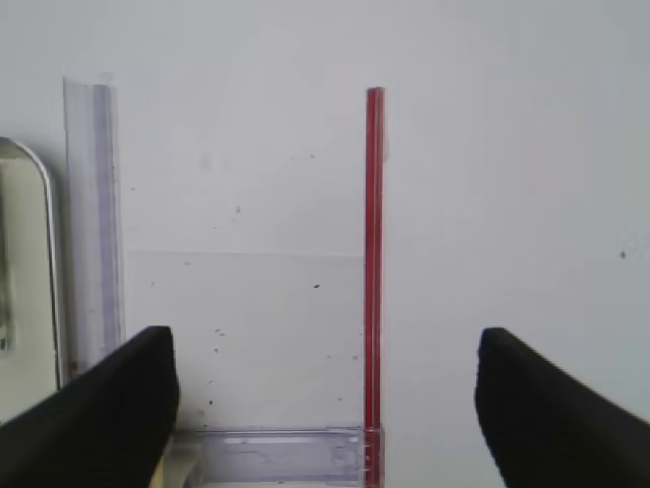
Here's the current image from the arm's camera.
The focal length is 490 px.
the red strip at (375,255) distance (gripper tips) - 19.3 centimeters
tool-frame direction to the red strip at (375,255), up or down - down
